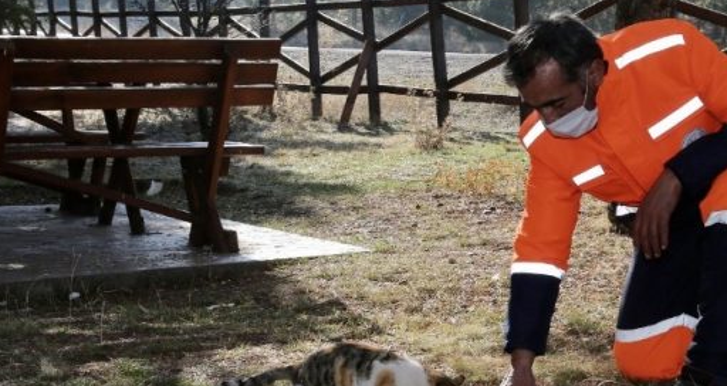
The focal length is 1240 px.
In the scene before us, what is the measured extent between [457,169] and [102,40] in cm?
491

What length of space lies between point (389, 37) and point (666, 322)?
12801mm

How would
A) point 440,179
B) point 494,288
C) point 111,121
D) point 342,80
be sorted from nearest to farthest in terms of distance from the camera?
point 494,288
point 111,121
point 440,179
point 342,80

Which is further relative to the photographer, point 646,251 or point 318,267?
point 318,267

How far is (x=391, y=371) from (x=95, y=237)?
146 inches

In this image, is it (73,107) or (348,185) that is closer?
(73,107)

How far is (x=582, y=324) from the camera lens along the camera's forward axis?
4716mm

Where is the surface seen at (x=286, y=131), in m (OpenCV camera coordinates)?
(-0.91, -0.73, 14.62)

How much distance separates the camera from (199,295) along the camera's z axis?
5.56m

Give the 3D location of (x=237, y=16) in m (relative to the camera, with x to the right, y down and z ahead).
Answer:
(-2.05, -2.89, 20.22)

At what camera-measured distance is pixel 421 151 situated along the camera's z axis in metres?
12.0

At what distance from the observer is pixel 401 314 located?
16.5 feet

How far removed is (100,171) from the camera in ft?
23.4

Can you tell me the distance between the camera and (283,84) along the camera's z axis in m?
18.5

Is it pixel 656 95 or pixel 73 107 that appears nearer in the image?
pixel 656 95

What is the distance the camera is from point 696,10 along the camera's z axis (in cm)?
1090

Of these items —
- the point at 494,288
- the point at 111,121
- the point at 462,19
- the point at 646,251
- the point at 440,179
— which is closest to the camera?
the point at 646,251

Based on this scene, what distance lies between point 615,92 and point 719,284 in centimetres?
59

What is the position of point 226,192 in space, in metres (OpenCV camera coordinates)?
(-1.04, -0.01, 9.38)

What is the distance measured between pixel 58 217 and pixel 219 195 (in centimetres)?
185

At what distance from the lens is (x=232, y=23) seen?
19.6 m

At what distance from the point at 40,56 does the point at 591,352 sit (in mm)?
2926

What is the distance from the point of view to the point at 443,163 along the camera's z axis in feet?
35.6
